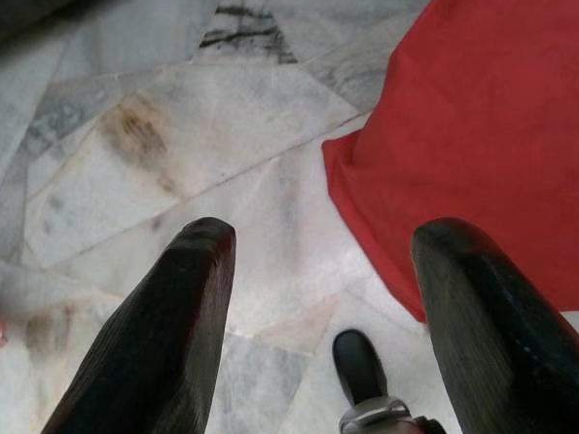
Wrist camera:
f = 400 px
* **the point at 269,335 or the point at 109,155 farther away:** the point at 109,155
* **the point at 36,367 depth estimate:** 0.722 m
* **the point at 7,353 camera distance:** 0.738 m
